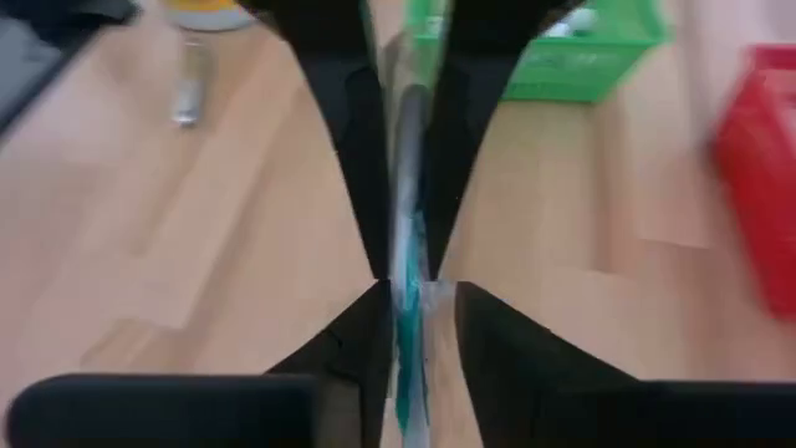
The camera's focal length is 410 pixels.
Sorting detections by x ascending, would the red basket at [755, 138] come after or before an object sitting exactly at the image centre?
after
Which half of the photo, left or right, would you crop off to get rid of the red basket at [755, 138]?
right
